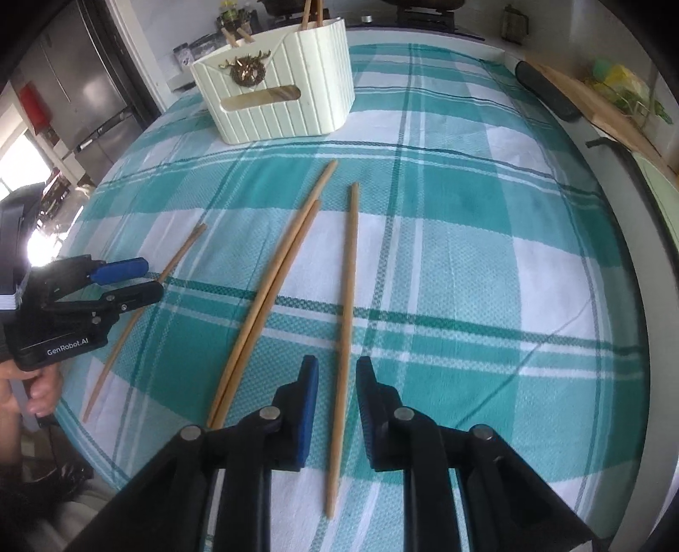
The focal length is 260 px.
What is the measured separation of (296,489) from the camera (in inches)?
4.60

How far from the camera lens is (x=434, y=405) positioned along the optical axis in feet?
0.422

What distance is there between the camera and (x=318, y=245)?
0.184 m

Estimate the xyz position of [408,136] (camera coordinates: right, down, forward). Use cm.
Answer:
(7.5, -16.4, 22.8)

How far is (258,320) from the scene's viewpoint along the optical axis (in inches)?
6.39

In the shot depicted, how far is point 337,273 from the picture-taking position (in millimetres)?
173

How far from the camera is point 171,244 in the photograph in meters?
0.212

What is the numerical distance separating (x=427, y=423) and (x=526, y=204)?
21.2cm

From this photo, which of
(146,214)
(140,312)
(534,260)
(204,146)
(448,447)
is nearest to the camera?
(448,447)

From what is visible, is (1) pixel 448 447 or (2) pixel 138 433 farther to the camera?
(2) pixel 138 433

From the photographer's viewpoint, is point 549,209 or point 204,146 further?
point 204,146

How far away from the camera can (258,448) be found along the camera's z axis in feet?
0.203

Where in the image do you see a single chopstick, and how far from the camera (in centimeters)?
[346,306], 16.2 centimeters

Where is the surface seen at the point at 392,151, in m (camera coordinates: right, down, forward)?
(0.055, -0.136, 0.219)

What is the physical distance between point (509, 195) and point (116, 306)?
0.327m

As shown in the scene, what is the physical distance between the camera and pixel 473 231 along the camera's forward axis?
17.1 centimetres

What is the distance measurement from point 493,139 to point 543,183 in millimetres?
77

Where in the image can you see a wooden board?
[602, 111]

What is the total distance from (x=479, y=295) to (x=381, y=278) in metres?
0.066
